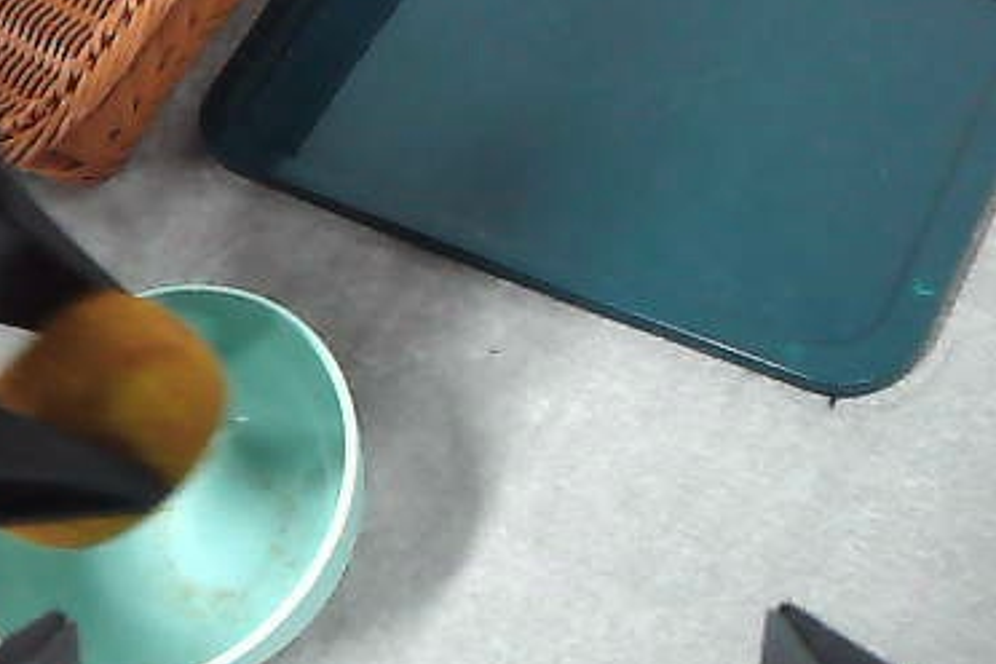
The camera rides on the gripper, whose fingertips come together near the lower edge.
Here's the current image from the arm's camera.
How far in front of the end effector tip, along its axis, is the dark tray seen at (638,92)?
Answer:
0.315 meters.
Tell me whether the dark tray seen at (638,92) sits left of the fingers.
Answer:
No.
